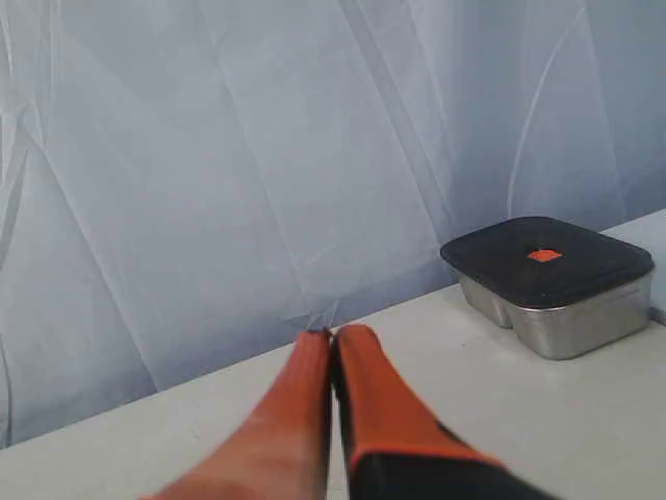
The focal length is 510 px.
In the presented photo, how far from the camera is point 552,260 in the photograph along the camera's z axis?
529 millimetres

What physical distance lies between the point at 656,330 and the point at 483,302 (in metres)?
0.165

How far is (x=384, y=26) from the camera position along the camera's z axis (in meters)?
0.663

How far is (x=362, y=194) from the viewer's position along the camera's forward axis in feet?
2.354

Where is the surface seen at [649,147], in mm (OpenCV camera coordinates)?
(462, -119, 753)

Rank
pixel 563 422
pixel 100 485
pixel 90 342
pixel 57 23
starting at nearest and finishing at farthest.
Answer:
pixel 563 422, pixel 100 485, pixel 57 23, pixel 90 342

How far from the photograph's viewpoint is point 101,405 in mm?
753

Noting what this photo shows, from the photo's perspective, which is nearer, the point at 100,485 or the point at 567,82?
the point at 100,485

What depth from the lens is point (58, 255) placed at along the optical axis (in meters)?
0.692

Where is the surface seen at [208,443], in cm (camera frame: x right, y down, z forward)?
(-12.5, 21.7, 52.4)

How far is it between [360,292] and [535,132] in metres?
0.335

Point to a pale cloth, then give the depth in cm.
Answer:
(208, 157), 67.9 cm

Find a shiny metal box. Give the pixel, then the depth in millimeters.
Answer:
(551, 297), 465 millimeters

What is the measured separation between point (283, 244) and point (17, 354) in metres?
0.400

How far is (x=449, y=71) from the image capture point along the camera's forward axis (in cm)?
68.7

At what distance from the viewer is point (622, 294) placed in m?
0.459

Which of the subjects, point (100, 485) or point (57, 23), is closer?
point (100, 485)

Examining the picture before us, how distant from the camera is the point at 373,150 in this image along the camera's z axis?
0.703 m

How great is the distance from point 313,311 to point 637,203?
1.668 feet
